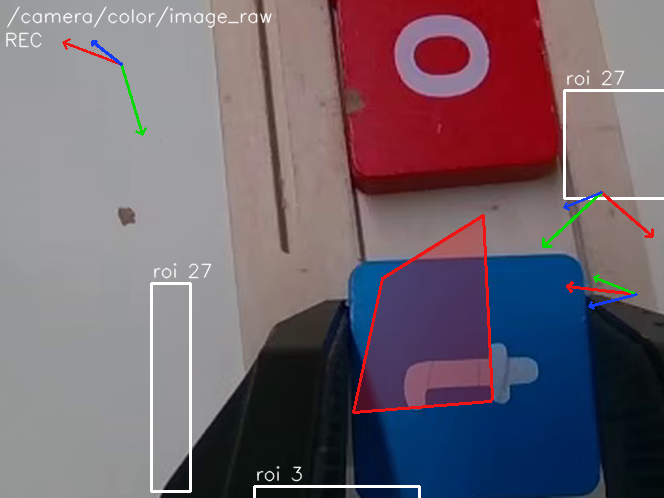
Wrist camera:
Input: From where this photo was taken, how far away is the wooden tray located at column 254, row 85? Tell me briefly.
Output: 12.2 cm, roughly.
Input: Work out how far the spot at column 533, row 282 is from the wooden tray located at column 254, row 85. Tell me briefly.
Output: Roughly 5.8 cm.
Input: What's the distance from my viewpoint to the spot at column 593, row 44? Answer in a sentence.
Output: I'd estimate 12.1 cm.
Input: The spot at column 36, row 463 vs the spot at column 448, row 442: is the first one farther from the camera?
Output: Yes.
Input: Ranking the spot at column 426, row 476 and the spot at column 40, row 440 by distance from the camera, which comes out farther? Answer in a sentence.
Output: I think the spot at column 40, row 440.
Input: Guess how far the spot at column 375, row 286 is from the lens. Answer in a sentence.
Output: I'd estimate 9.2 cm.
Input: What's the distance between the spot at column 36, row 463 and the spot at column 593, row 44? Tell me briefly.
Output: Looks like 11.4 cm.
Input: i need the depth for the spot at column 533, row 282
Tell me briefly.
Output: Roughly 9.1 cm from the viewpoint.
